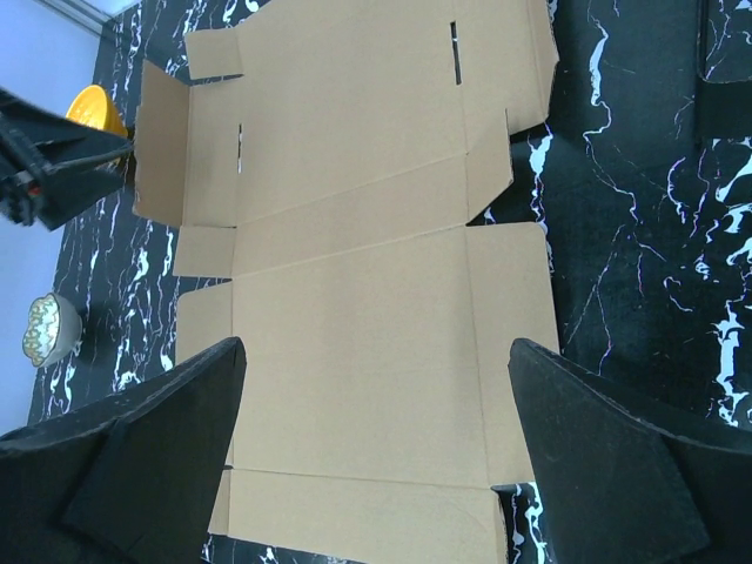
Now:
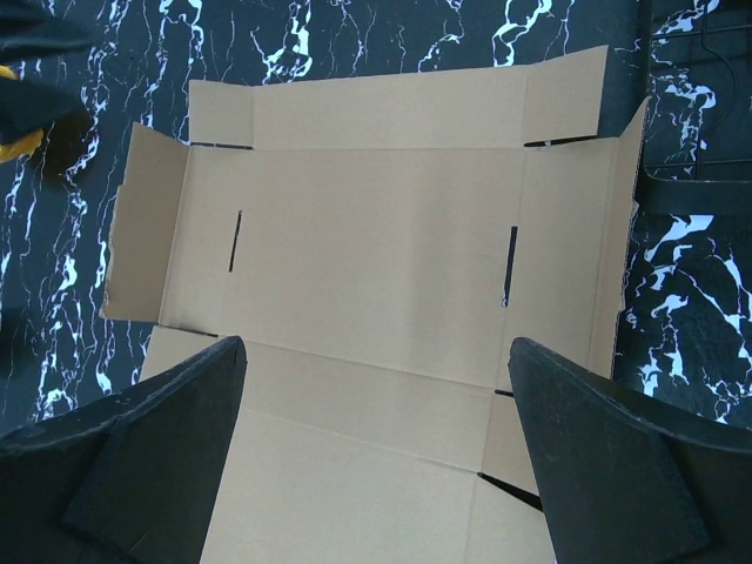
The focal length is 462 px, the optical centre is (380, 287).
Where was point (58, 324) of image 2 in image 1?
[132, 312]
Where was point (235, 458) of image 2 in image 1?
[278, 435]
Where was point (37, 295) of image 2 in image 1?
[116, 286]
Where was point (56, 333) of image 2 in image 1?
[130, 319]
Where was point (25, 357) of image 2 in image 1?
[105, 343]
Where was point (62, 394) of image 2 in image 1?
[133, 375]
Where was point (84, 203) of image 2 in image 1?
hidden
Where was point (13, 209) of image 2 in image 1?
[102, 212]
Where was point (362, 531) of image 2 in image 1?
[400, 512]
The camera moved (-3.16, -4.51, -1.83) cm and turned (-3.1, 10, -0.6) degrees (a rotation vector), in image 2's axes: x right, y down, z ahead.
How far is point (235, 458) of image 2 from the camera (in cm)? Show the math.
Same point in image 1: (278, 435)
Lens distortion: small
Corrected for the turn = (278, 435) rotated by (3.1, -10, 0.6) degrees = (190, 414)
Parallax in x = 190 − 235 = -45 px
Pixels from centre = 190 − 380 = -190 px
Depth = (focal length × move right − pixels from centre × move ahead) ÷ parallax = (462 × (-3.16) − (-190) × (-1.83)) ÷ (-45) = (-1459.92 − 347.7) ÷ (-45) = -1807.62 ÷ (-45) = 40.2 cm
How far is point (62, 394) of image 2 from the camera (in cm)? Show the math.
Same point in image 1: (133, 375)
Lens distortion: small
Corrected for the turn = (133, 375) rotated by (3.1, -10, 0.6) degrees = (20, 355)
Parallax in x = 20 − 62 = -42 px
Pixels from centre = 20 − 380 = -360 px
Depth = (focal length × move right − pixels from centre × move ahead) ÷ parallax = (462 × (-3.16) − (-360) × (-1.83)) ÷ (-42) = (-1459.92 − 658.8) ÷ (-42) = -2118.72 ÷ (-42) = 50.4 cm
